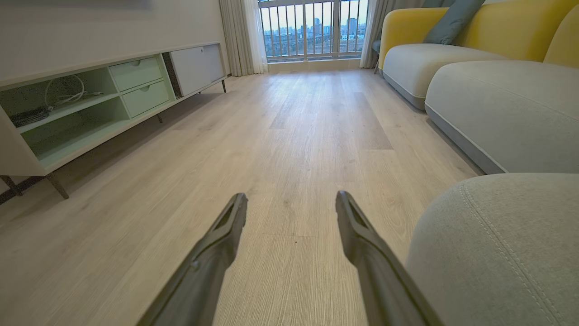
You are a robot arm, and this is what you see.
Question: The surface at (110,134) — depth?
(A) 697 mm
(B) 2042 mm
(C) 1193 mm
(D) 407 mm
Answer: (C) 1193 mm

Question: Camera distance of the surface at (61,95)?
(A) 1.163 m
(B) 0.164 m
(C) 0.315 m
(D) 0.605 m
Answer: (A) 1.163 m

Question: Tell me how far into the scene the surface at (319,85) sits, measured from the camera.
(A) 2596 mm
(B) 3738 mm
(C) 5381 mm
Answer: (A) 2596 mm

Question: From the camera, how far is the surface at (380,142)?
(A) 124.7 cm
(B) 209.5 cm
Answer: (A) 124.7 cm

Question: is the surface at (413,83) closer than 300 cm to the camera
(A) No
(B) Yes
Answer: (B) Yes

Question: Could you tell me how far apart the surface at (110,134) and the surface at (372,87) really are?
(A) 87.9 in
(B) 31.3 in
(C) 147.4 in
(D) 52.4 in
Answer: (A) 87.9 in

